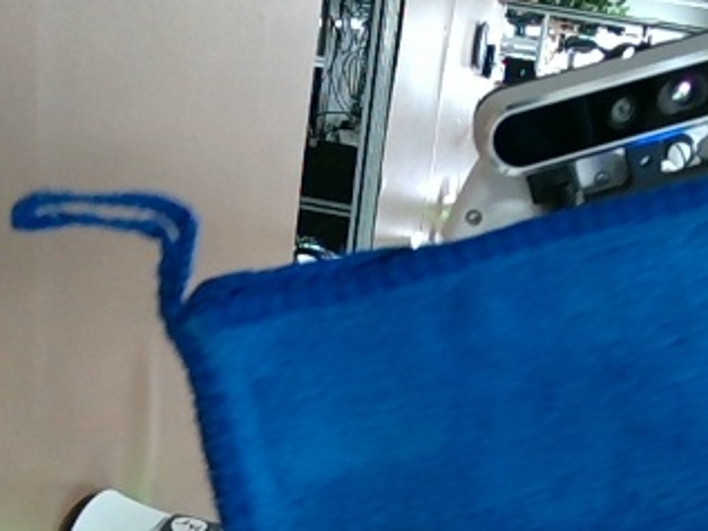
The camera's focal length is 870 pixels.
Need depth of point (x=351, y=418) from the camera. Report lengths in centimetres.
14.9
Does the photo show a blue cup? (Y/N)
N
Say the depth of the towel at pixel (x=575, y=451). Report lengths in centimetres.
14.6
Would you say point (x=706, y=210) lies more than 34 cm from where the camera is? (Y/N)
N
